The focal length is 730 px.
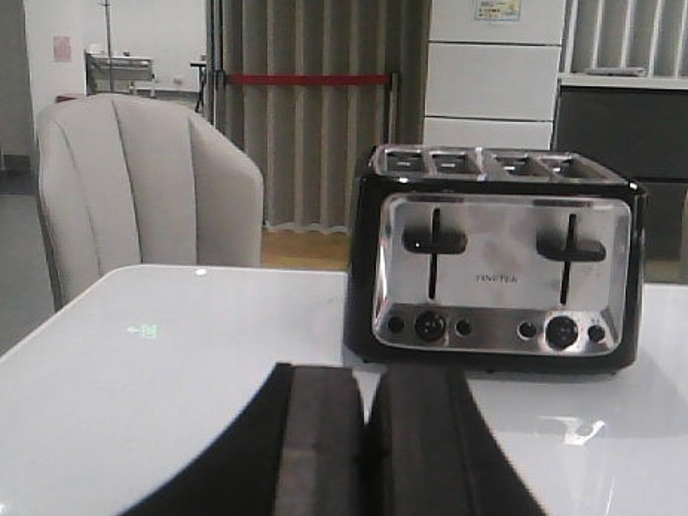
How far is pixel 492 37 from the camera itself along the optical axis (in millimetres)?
3198

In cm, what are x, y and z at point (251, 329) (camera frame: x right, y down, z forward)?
(-9.3, 7.2, 74.5)

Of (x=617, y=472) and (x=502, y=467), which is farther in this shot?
(x=617, y=472)

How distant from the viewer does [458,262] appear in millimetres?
621

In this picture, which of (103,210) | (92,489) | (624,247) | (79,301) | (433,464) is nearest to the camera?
(433,464)

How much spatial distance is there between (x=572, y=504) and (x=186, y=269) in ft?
1.943

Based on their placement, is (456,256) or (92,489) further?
(456,256)

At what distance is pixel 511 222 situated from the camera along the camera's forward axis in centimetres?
60.8

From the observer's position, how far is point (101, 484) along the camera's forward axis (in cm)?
48.4

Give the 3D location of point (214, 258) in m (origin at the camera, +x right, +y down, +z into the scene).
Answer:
(-0.295, 0.000, 1.678)

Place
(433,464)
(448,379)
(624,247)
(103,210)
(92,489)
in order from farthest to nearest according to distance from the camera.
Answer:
(103,210) > (624,247) > (92,489) > (448,379) > (433,464)

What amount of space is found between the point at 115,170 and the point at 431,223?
107.3cm

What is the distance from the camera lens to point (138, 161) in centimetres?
156.4

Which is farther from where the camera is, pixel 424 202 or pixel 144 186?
pixel 144 186

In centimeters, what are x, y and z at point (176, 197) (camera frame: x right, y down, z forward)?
(-36.9, -13.4, 161.9)

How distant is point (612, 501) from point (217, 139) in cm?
132.6

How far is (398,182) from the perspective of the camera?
24.15 inches

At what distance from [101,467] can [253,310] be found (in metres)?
0.311

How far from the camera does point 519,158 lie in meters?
0.745

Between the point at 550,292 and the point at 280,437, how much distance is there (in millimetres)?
561

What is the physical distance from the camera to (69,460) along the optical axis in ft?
1.675

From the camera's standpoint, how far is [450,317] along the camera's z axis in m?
0.633

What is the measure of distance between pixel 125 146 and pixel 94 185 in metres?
0.114
